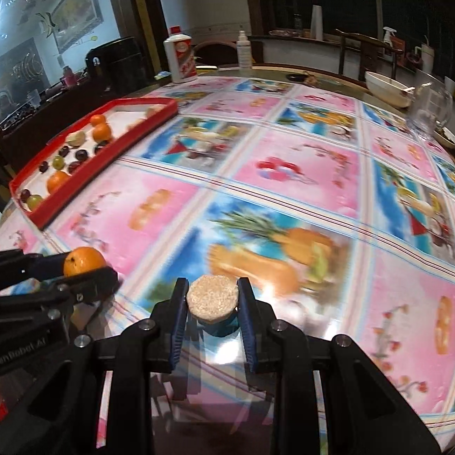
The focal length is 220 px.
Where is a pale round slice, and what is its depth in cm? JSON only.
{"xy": [212, 300], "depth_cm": 10.1}
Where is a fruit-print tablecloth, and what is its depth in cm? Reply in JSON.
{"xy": [284, 182], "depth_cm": 20.0}
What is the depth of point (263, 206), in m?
0.184
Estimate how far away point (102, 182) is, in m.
0.243
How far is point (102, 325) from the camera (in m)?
0.134
